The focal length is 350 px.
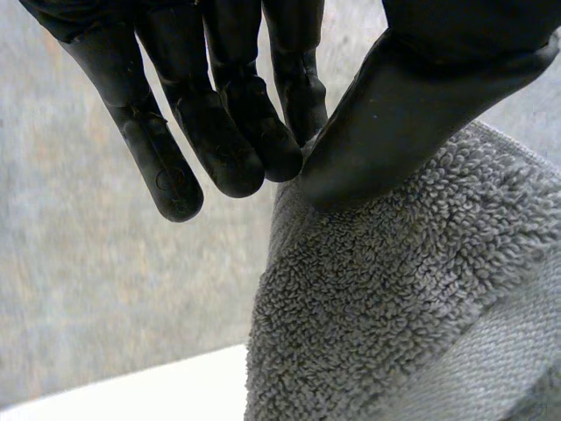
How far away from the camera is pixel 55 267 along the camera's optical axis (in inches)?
22.80

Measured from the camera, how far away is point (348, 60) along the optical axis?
2.293 feet

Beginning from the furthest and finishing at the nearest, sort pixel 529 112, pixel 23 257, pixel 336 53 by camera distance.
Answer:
1. pixel 529 112
2. pixel 336 53
3. pixel 23 257

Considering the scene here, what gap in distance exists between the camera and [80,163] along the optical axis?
579 mm

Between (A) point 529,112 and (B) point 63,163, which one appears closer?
(B) point 63,163

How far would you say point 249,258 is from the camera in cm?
67.0

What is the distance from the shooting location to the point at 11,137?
1.806ft

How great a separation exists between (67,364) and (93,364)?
4.0 centimetres

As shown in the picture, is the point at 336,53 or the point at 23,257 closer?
the point at 23,257

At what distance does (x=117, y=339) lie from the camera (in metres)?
0.612

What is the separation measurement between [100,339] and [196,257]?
0.718 feet

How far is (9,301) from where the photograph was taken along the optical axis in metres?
0.563

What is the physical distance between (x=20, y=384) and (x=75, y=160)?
389 mm

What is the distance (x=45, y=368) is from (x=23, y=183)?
31.6 centimetres

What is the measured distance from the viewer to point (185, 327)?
25.34 inches

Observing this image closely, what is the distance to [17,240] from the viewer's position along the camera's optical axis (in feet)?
1.843

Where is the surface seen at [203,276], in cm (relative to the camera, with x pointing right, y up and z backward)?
(-14.6, -11.9, -64.8)

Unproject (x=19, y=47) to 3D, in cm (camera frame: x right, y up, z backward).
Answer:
(-41.7, 26.4, -54.5)

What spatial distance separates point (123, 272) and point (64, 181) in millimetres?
182

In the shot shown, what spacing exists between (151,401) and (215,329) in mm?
163

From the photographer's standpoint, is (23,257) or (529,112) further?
(529,112)

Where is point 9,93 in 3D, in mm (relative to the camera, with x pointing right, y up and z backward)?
(-435, 192, -545)

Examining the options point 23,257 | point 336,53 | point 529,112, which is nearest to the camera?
point 23,257
